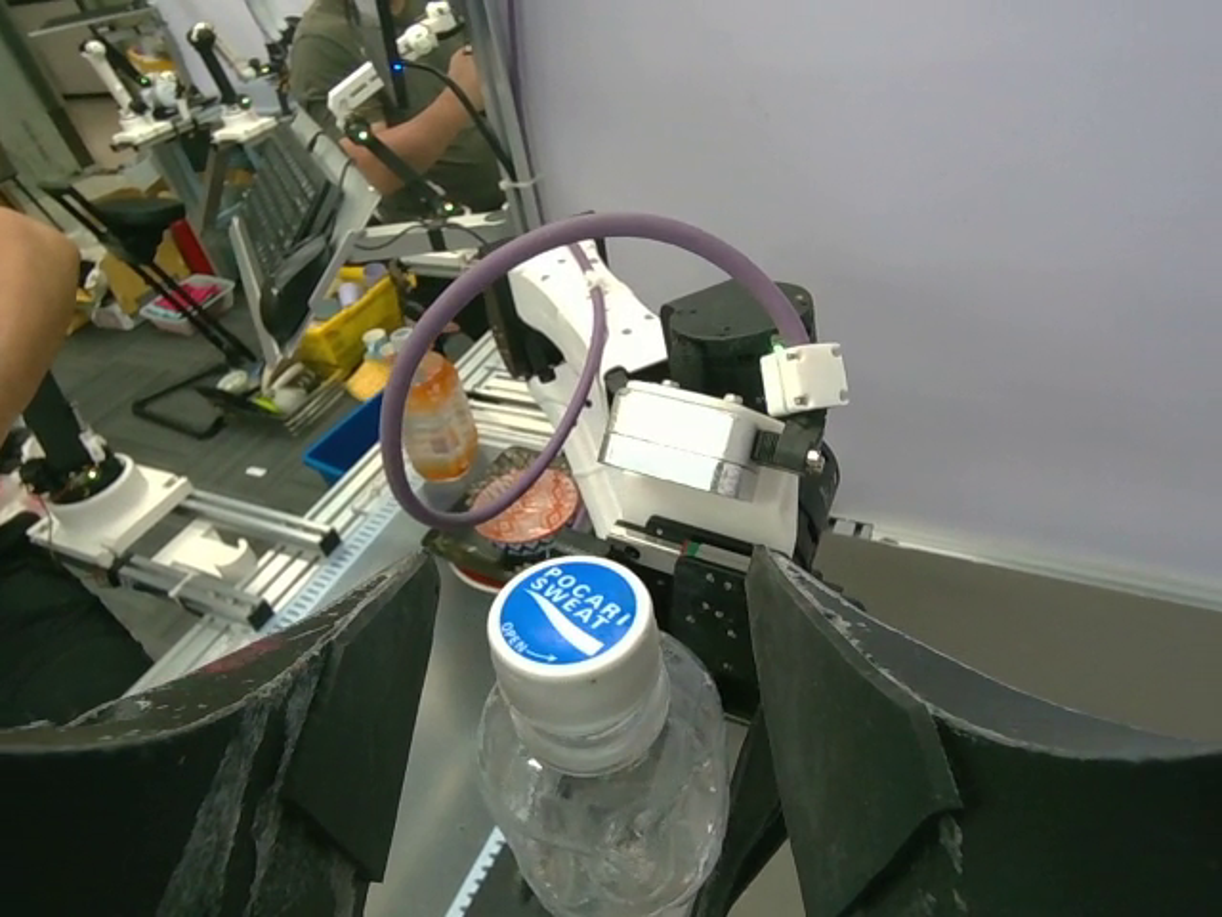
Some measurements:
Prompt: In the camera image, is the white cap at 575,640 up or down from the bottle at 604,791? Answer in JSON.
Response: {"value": "up"}

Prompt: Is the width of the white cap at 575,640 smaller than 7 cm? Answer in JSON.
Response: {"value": true}

